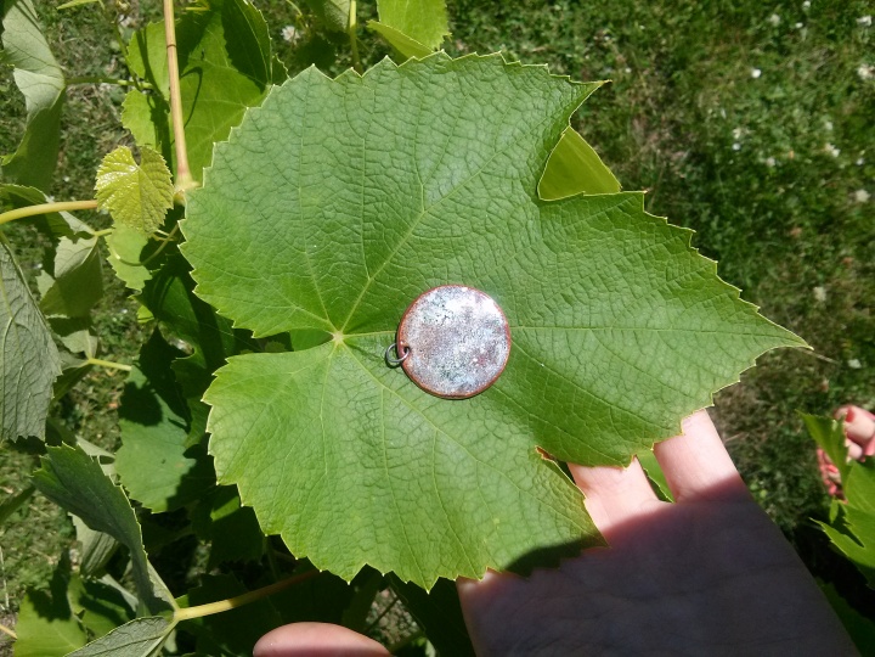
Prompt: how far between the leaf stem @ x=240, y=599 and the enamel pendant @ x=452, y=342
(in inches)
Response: 3.1

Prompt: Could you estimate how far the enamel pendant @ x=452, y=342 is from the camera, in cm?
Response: 27.1

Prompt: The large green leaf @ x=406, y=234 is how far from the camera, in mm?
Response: 271

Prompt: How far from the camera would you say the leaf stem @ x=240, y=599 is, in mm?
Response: 277

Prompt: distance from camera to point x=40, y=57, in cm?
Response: 30.1

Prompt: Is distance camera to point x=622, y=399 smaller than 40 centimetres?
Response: Yes

